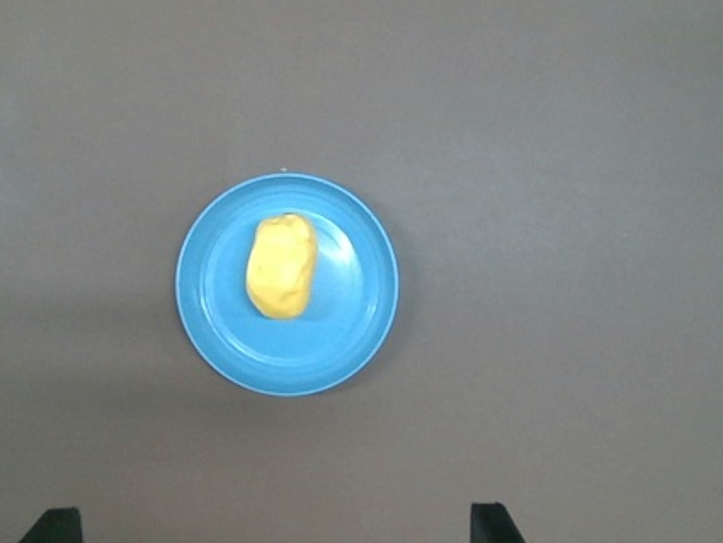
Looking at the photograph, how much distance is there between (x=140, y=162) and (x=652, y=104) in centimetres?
46.6

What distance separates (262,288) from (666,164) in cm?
37.6

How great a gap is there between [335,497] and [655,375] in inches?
12.27

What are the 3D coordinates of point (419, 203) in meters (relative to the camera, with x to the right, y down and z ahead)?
(0.051, -0.062, 0.603)

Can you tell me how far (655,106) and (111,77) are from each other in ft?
1.621

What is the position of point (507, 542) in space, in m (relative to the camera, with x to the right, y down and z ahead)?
(0.028, 0.053, 0.129)

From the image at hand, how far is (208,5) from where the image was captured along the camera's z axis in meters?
0.593

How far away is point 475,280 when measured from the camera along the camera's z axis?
0.605 meters

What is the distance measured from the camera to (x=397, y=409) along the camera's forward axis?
60.6cm

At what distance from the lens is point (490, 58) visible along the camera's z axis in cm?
60.0

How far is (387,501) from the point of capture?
607 mm

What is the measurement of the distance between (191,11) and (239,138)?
0.409 feet

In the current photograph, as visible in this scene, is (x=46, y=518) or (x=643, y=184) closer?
(x=46, y=518)

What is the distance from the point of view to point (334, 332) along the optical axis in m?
0.597

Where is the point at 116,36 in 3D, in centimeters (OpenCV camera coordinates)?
(-22.5, -21.6, 59.2)

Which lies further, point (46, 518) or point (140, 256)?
point (140, 256)

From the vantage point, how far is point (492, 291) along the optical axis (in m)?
0.606

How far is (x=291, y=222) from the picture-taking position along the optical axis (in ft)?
1.835

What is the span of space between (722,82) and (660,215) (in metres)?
0.129

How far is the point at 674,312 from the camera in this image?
0.609 meters

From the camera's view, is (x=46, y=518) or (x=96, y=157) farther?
(x=96, y=157)
